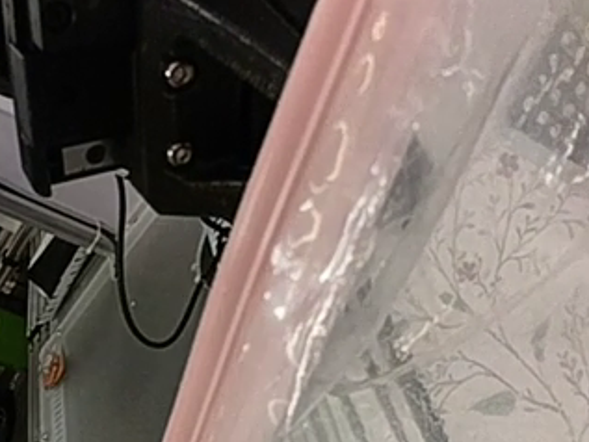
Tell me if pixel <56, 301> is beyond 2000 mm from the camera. nope
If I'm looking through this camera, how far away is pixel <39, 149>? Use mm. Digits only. 160
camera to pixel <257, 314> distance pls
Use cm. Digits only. 7.9
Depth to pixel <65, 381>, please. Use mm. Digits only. 813
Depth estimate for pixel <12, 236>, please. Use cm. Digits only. 124.1
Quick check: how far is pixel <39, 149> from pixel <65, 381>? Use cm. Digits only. 73.8
